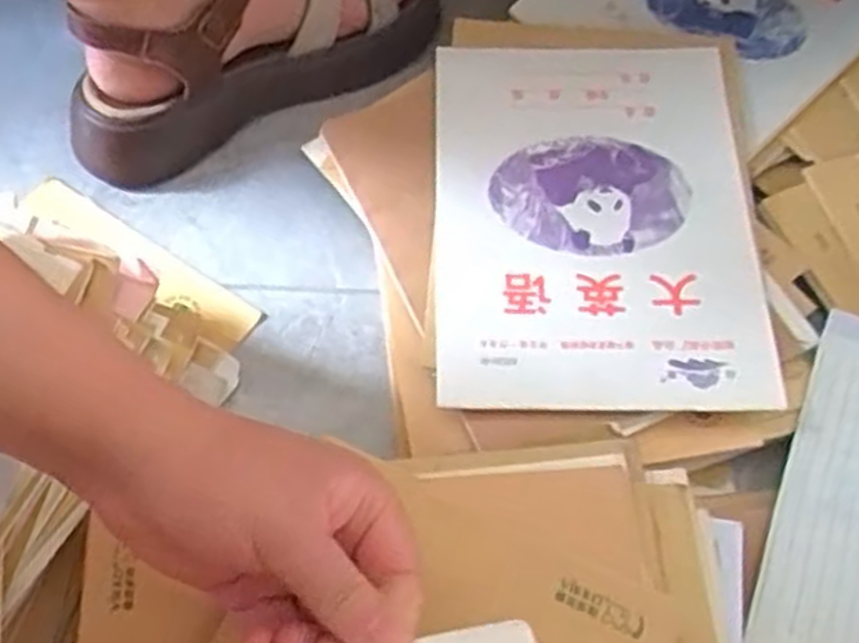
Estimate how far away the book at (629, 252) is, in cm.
54.2
